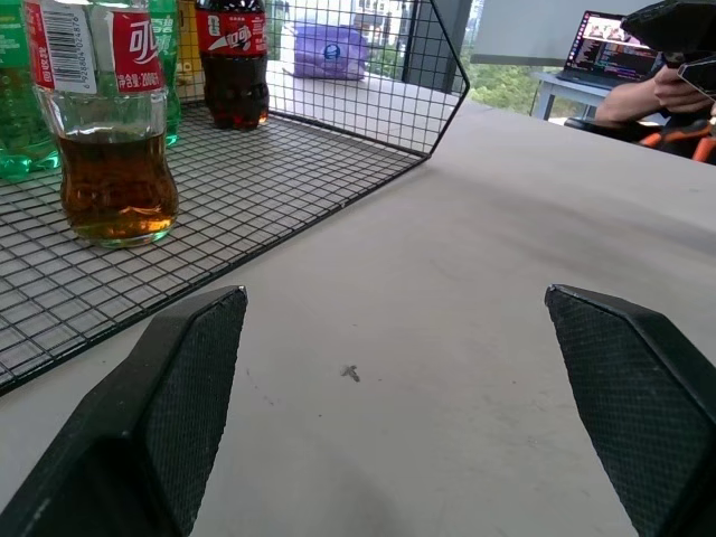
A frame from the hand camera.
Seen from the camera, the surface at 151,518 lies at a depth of 0.062m.
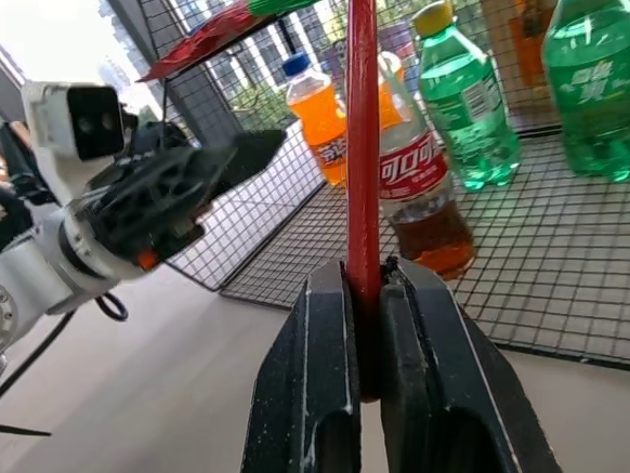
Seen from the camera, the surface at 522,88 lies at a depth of 0.445m.
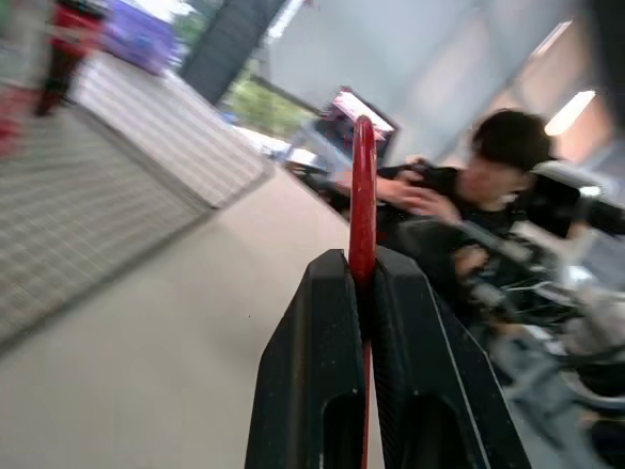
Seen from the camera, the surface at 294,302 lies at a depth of 0.076m.
